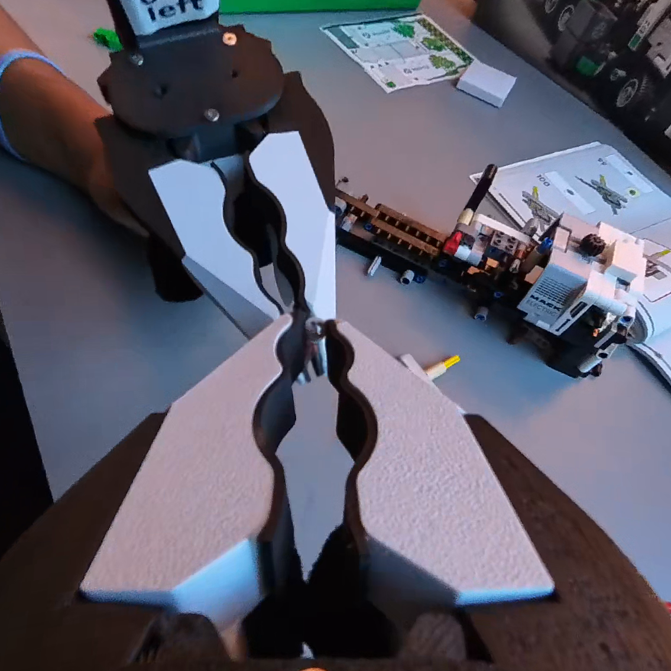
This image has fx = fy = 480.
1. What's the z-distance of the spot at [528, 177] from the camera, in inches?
Roughly 17.1in.
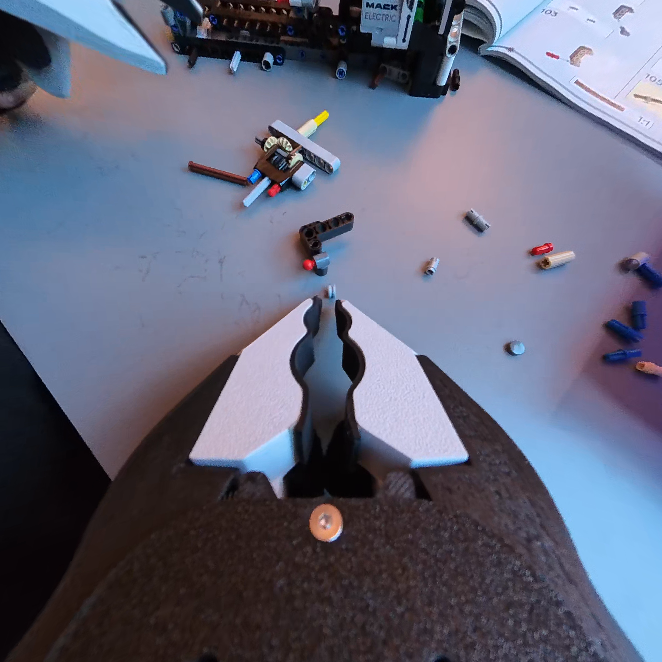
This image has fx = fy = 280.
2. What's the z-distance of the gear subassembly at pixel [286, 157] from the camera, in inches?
Roughly 6.9in.
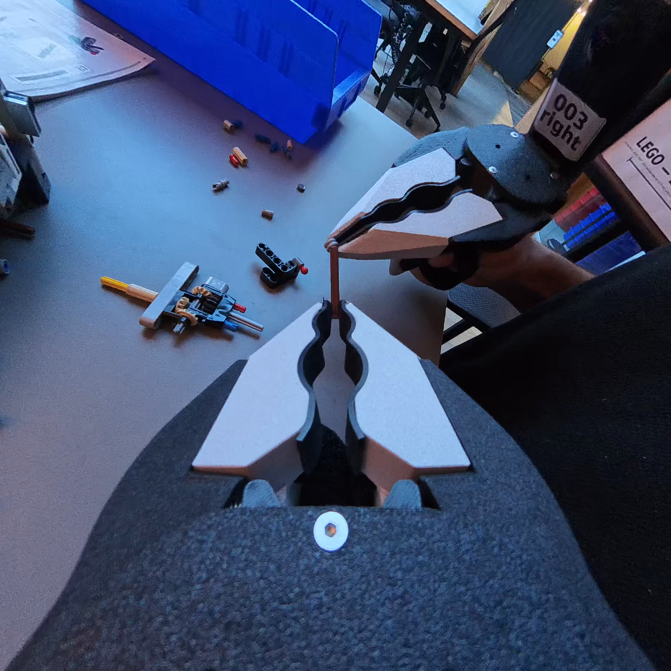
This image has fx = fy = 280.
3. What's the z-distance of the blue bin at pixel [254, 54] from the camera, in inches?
Roughly 10.8in.
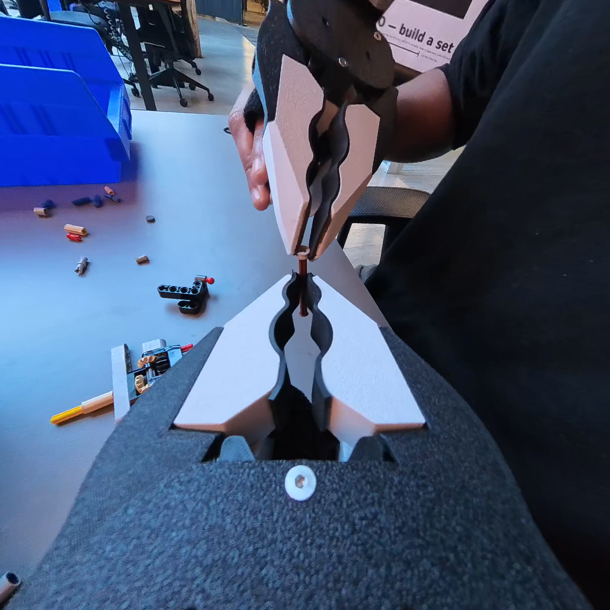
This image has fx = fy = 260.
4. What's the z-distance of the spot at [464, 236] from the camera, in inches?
Roughly 8.6in.
